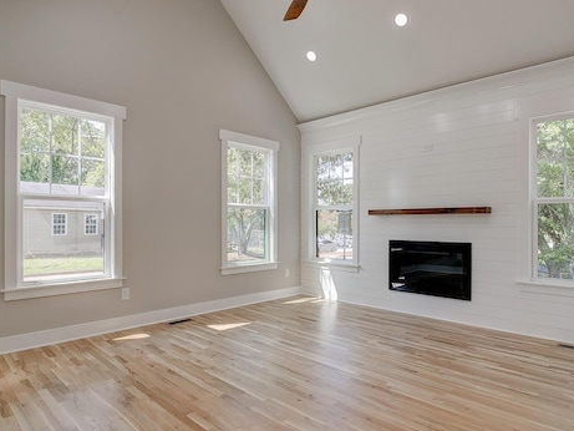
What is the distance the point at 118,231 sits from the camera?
4.49m

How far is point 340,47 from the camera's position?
5131mm

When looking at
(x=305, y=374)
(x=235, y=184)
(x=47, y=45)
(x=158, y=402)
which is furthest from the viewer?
(x=235, y=184)

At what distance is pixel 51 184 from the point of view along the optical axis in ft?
13.4

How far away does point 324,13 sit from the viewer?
483cm

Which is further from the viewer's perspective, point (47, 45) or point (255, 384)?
point (47, 45)

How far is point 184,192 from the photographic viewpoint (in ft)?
16.8

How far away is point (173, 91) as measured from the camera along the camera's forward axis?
16.5ft

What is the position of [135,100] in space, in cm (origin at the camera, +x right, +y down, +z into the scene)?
(-175, -133, 465)

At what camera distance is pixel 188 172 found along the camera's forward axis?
5164 mm

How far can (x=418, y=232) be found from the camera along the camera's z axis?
17.0 feet

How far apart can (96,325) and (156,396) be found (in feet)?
6.23

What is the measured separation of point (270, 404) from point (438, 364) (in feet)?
5.20

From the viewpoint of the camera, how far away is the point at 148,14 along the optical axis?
475 cm

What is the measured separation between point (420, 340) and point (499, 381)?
109 cm

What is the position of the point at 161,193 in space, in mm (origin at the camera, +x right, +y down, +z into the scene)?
(-1528, -264, 4882)

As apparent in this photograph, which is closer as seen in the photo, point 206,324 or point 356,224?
point 206,324

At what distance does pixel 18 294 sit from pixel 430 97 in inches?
198

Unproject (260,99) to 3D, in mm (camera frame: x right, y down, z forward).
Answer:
(-397, -1770, 6092)

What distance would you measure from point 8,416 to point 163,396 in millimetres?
931

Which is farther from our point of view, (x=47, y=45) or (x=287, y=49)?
(x=287, y=49)

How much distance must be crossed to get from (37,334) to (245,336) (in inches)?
79.6

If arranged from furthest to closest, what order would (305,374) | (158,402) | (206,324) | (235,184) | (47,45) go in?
1. (235,184)
2. (206,324)
3. (47,45)
4. (305,374)
5. (158,402)
